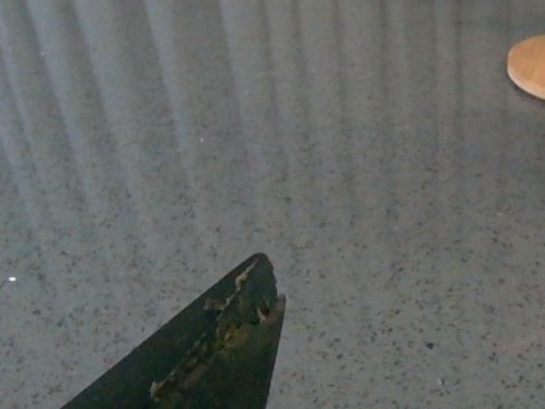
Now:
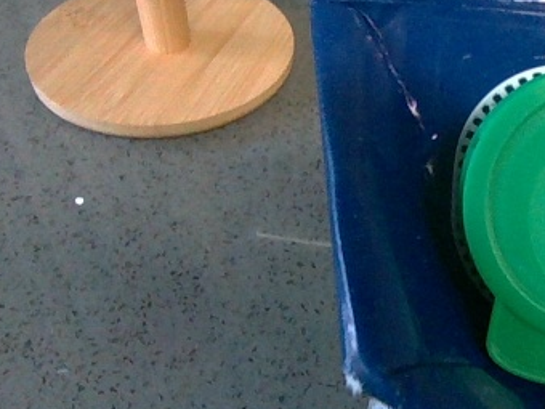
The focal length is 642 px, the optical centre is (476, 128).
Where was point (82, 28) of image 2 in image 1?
[531, 57]
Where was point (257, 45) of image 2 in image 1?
out of view
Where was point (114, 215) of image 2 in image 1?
out of view
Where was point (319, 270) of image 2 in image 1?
out of view
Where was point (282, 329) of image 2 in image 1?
out of view
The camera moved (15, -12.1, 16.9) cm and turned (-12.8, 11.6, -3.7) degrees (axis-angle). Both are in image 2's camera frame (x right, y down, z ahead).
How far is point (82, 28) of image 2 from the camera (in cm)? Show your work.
Match in image 1: (531, 57)
Lens distortion: small
Corrected for the turn = (531, 57) rotated by (12.8, -11.6, 3.7) degrees = (409, -96)
Disparity in x = 409 - 82 = 327 px
Pixels from centre = 409 - 476 = -67 px
Depth = (focal length * move right - pixels from centre * move ahead) / disparity = (642 * 15 - (-67) * 16.9) / 327 = (9630 - (-1132.3)) / 327 = 10762.3 / 327 = 32.9 cm
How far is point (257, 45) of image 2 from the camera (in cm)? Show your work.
Match in image 1: out of view, so can't triangulate
Depth ≈ 34.1 cm
